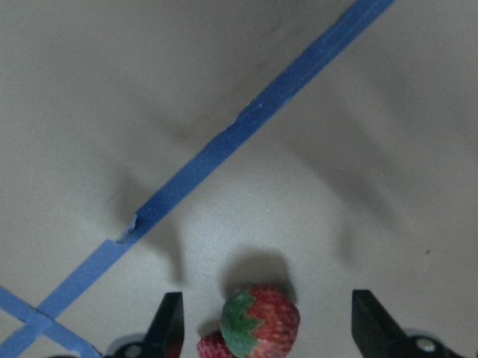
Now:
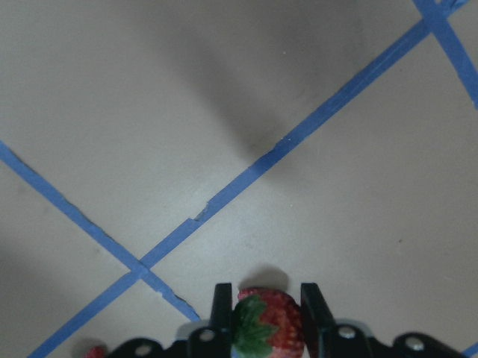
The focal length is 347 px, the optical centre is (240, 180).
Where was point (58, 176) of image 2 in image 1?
out of view
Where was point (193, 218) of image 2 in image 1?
[114, 240]
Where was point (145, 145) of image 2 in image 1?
[16, 123]
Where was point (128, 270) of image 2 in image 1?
[21, 323]
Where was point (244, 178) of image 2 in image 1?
[191, 172]
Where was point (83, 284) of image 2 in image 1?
out of view
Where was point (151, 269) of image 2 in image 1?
[58, 319]
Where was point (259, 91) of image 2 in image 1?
[205, 22]
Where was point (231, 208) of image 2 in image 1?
[175, 220]
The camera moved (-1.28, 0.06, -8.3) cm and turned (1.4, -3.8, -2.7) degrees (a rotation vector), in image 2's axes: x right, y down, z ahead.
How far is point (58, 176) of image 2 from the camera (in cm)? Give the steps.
Same point in image 1: out of view, so can't triangulate
Estimated depth ≈ 21.8 cm
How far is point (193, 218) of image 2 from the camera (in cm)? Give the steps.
Same point in image 1: (114, 240)
Lens distortion: small
With the camera's turn undone = (114, 240) rotated by (-1.4, 3.8, 2.7) degrees = (136, 242)
Parallax in x = 136 - 193 = -57 px
Pixels from centre = 136 - 240 = -104 px
Depth = (focal length · move right - pixels from centre · move ahead) / parallax = (347 · (-1.28) - (-104) · (-8.3)) / (-57) = (-444.16 - 863.2) / (-57) = -1307.36 / (-57) = 22.9 cm
